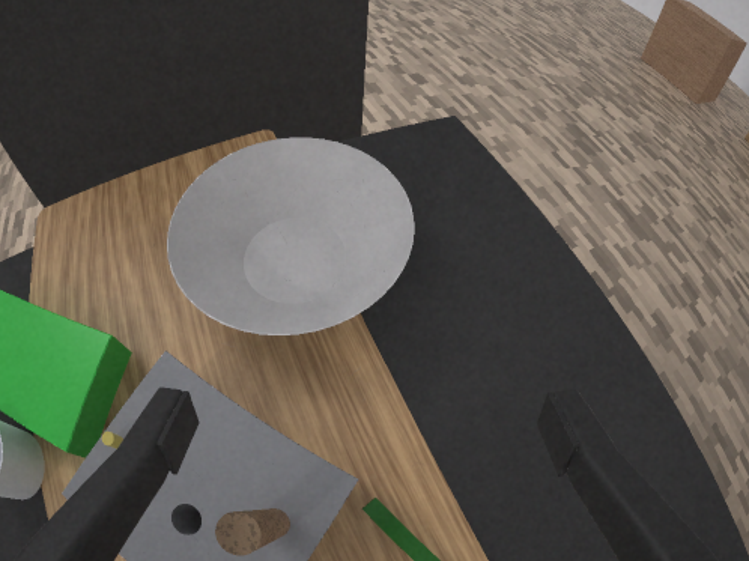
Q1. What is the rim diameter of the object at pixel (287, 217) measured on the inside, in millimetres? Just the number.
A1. 158

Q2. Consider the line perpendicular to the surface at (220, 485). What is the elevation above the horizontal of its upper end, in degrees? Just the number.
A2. 90

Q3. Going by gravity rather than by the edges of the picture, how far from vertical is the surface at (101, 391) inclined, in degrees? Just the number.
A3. 0

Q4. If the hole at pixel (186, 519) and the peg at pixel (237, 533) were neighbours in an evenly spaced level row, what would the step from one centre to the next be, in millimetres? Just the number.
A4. 44

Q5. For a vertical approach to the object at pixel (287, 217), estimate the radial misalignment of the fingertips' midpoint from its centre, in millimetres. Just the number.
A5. 145

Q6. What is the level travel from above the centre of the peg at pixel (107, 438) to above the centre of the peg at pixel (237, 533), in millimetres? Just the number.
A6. 92

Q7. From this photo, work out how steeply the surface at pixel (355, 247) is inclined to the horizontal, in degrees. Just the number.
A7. 44

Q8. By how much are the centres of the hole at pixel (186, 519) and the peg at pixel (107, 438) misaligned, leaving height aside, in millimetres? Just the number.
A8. 55

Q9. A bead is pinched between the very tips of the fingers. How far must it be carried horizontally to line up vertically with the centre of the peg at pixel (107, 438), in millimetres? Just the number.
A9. 127

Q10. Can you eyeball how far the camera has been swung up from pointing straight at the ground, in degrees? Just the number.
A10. 31

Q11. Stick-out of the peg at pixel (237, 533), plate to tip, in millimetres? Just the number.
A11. 69

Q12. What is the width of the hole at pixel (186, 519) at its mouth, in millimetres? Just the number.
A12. 16

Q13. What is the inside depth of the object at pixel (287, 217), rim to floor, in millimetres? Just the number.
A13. 45

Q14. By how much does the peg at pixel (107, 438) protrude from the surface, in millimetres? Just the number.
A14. 11

